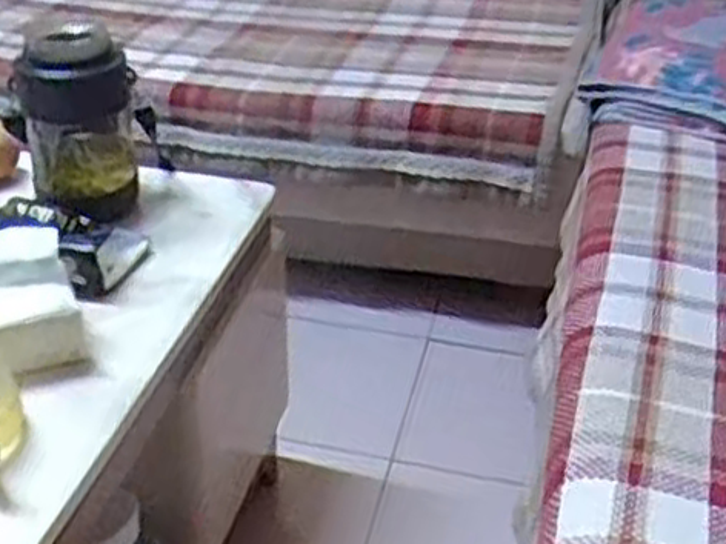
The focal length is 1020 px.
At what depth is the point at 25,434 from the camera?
2.616 ft

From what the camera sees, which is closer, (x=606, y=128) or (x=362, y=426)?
(x=606, y=128)

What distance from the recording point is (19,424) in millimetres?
795

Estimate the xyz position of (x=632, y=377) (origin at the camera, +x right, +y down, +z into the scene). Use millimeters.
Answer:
(265, 104, 1020)

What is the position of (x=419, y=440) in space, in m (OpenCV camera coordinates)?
(0.097, 0.291, 1.775)

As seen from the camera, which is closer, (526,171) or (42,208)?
(42,208)

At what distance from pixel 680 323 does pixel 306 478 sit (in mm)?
575

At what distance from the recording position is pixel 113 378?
2.932 ft

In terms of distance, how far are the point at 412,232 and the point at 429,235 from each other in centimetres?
2.8

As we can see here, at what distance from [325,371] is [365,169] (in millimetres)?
374

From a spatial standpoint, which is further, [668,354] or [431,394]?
[431,394]

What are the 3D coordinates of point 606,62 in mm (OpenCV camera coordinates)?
(418, -360, 1777)

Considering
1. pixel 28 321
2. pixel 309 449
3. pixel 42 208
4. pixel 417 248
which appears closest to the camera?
pixel 28 321

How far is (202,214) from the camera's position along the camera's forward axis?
1.13 meters

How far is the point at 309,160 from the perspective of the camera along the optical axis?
1.61 meters

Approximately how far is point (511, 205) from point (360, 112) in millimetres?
276

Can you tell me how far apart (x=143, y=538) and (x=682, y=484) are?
1.735ft

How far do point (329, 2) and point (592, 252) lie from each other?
0.87 metres

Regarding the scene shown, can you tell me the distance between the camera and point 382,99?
5.232 feet

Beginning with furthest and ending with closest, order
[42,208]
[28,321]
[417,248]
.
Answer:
[417,248] > [42,208] > [28,321]

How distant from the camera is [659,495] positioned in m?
0.87

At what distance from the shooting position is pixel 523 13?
2.04 metres

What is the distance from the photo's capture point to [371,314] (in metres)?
1.77
